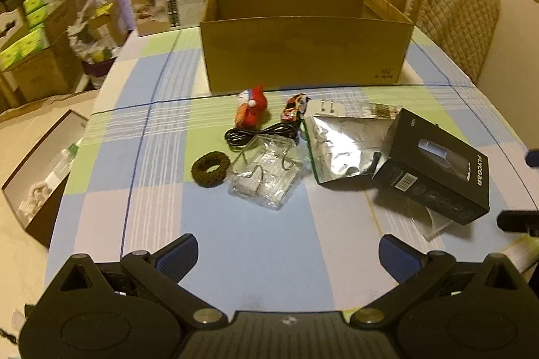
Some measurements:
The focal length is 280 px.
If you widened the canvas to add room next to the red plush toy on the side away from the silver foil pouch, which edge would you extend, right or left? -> left
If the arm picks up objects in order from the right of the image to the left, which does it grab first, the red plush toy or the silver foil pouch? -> the silver foil pouch
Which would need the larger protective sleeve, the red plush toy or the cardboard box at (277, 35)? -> the cardboard box
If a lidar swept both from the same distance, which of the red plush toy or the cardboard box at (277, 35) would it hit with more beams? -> the cardboard box
